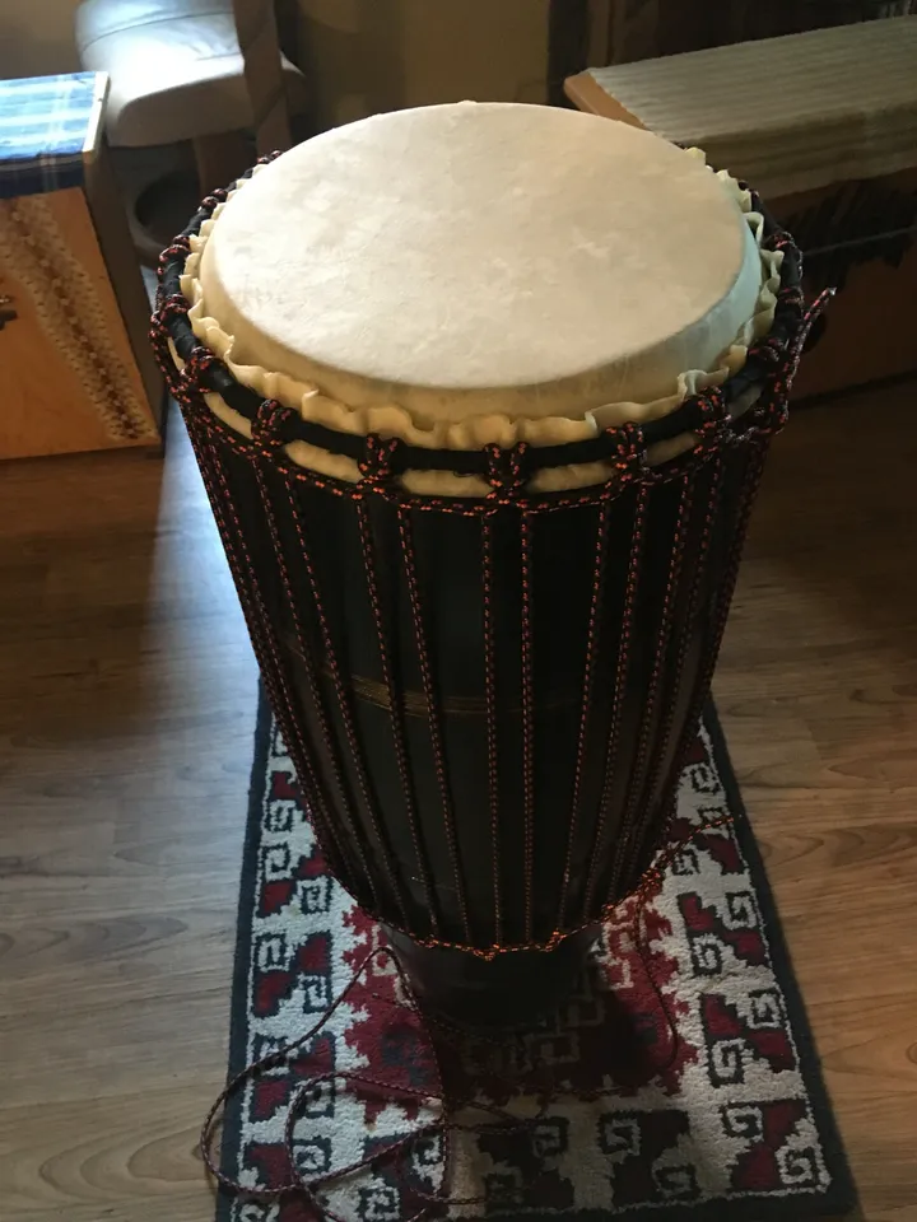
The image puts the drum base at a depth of 136 cm.
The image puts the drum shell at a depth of 103 cm.
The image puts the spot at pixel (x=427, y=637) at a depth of 100 cm.
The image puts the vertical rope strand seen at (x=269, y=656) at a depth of 114 cm.
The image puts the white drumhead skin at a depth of 99 cm.
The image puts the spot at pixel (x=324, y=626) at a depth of 104 cm.
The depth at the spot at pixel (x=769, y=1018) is 144 cm.
